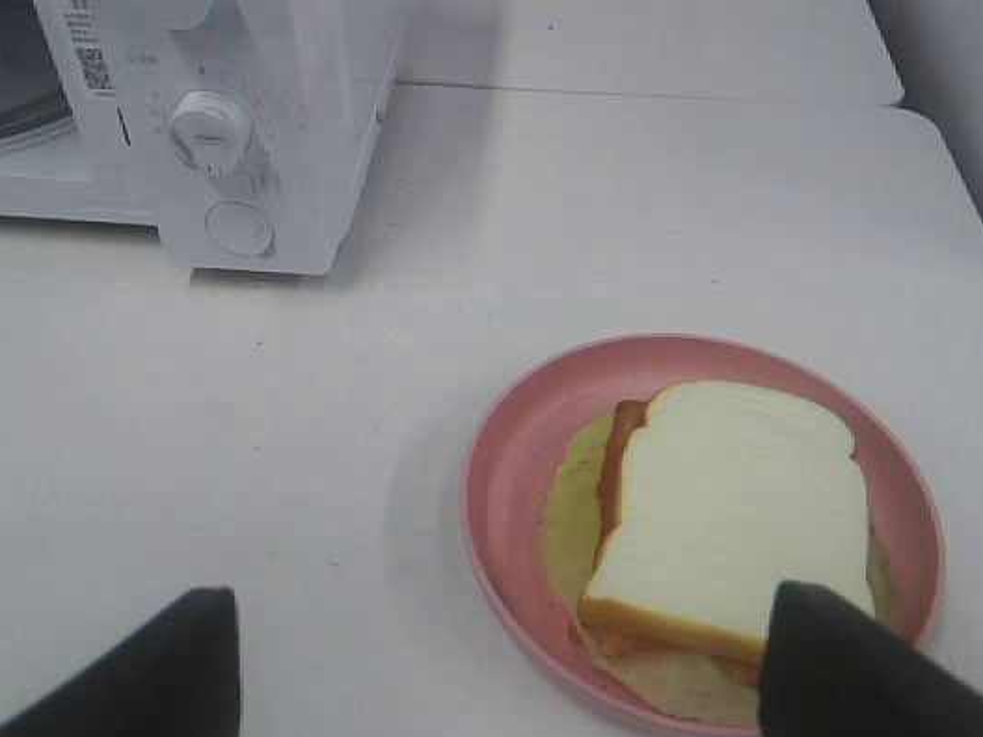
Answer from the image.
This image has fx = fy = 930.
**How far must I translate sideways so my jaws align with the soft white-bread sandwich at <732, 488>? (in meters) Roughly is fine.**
0.10 m right, roughly.

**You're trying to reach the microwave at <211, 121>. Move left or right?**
left

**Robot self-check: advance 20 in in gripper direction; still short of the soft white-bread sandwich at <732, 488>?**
No

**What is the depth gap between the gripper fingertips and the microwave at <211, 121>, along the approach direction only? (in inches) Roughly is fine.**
The microwave at <211, 121> is 14 in ahead.

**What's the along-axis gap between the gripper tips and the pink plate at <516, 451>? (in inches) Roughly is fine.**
12 in in the pointing direction.

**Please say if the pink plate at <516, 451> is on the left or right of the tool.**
My answer: right.

